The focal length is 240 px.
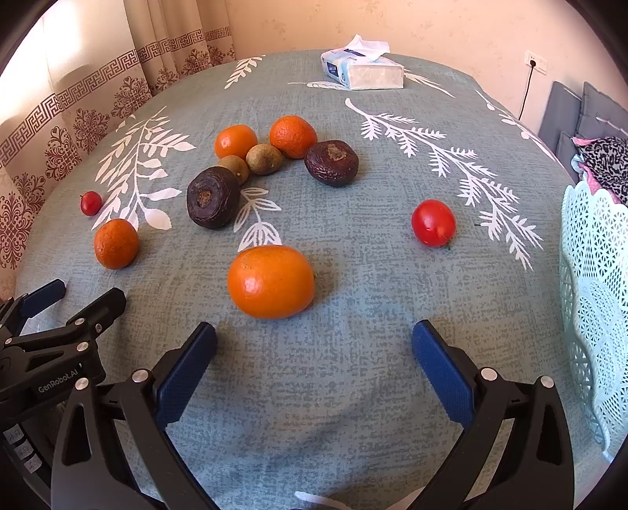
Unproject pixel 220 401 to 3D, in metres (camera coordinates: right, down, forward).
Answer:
(-0.042, 0.067, 0.092)

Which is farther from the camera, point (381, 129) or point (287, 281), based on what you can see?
point (381, 129)

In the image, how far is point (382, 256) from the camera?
0.132 metres

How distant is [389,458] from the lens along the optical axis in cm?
7.2

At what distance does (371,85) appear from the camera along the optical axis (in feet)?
0.899

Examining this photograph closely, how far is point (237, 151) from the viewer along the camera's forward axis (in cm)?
17.2

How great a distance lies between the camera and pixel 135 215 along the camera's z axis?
6.84 inches

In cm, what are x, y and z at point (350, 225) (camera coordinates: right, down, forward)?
(2.4, -2.0, 14.6)

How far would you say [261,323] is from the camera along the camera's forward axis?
0.114 m

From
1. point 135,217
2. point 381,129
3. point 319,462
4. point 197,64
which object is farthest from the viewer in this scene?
point 197,64

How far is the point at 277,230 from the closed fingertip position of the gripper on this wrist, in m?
0.061

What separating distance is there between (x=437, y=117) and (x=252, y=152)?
0.740 ft

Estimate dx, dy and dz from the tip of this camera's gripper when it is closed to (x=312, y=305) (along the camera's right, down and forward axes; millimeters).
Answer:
(0, -13, -11)

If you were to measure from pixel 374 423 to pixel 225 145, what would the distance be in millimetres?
206

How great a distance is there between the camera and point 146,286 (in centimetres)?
13.1

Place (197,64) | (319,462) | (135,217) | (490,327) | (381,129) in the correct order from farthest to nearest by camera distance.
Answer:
(197,64)
(381,129)
(135,217)
(490,327)
(319,462)

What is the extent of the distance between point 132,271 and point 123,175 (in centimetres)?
17.8

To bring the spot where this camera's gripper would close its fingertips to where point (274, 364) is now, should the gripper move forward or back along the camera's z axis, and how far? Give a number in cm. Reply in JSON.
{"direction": "back", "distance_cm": 2.8}

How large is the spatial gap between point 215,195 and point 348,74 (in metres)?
0.266

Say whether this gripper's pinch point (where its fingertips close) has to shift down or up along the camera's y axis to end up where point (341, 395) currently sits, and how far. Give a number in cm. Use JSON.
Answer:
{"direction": "down", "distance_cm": 2.2}

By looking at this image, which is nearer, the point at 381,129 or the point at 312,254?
the point at 312,254

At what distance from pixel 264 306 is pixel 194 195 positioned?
9.6cm

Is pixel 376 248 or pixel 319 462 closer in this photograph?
pixel 319 462

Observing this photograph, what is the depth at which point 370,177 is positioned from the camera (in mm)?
170

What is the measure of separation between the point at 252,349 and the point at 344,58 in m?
0.375

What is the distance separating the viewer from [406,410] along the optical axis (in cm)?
8.3

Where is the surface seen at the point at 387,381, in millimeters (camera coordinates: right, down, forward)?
(34, 54, 93)
